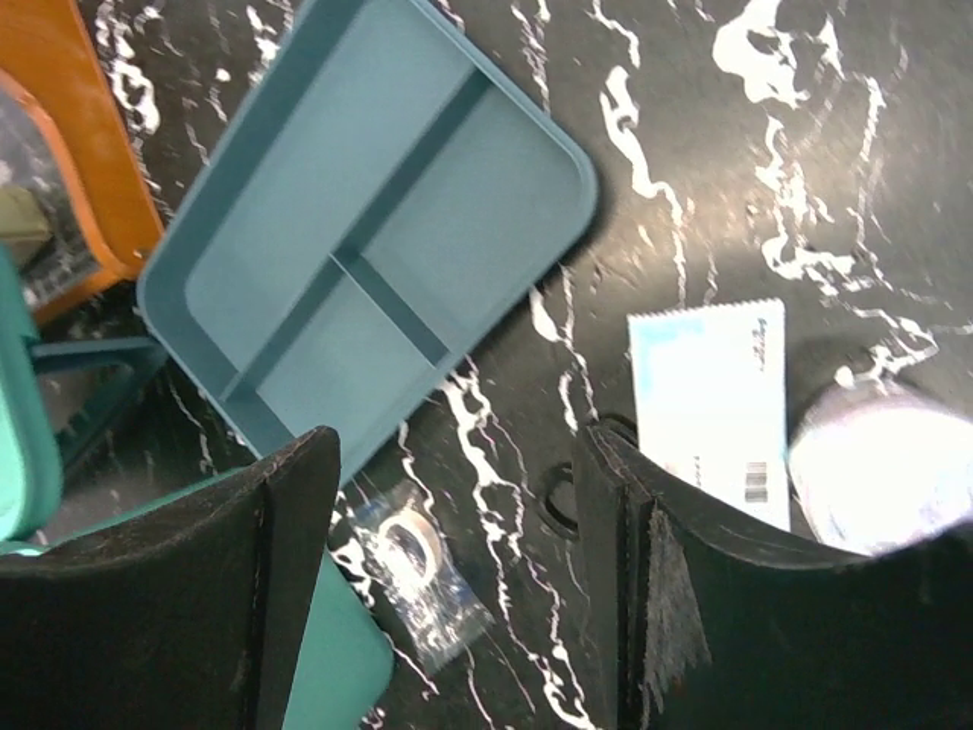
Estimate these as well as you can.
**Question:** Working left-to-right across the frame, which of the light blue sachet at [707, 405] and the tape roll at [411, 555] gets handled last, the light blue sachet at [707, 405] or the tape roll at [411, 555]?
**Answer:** the light blue sachet

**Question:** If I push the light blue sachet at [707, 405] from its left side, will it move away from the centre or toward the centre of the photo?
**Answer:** away from the centre

